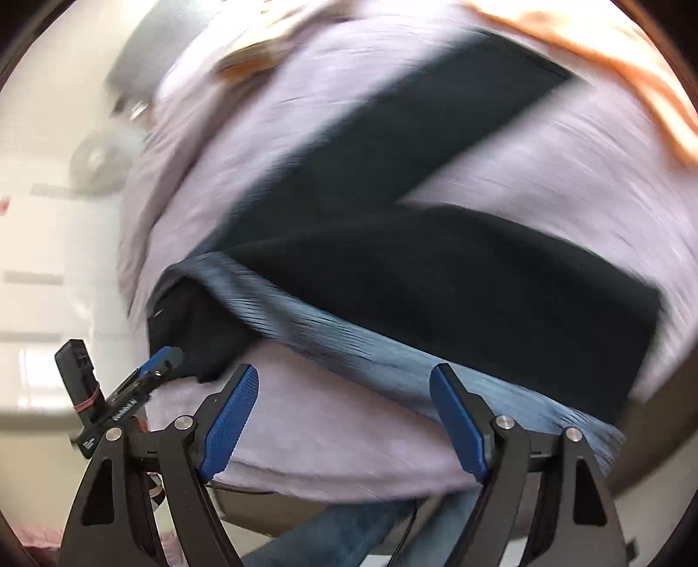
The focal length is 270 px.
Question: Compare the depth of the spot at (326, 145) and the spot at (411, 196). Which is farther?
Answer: the spot at (326, 145)

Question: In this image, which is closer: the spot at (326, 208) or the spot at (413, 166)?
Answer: the spot at (413, 166)

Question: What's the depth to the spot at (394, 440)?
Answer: 18.0 centimeters

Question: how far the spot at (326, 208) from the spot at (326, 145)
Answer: 7.7 centimeters

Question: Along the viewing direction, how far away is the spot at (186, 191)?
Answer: 41.6 centimeters

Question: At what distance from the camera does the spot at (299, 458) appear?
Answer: 22.8 centimeters

